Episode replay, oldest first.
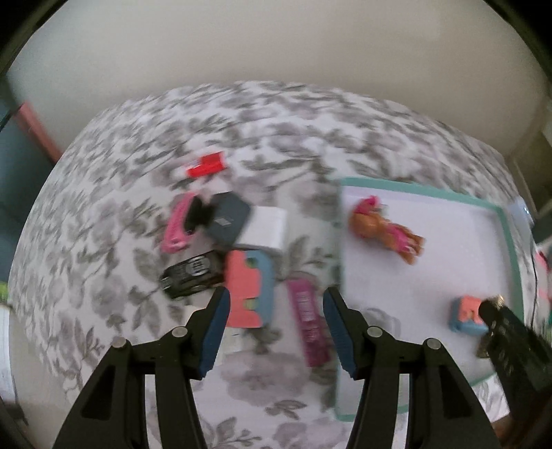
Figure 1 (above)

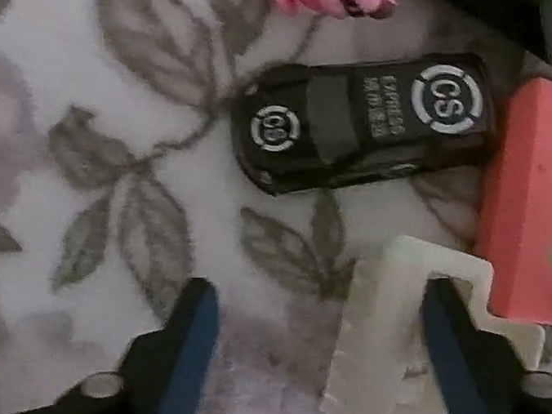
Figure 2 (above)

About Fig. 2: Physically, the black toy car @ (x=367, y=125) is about 68 millimetres in length.
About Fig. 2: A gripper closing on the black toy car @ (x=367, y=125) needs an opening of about 30 millimetres.
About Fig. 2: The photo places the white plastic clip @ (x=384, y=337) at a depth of 108 millimetres.
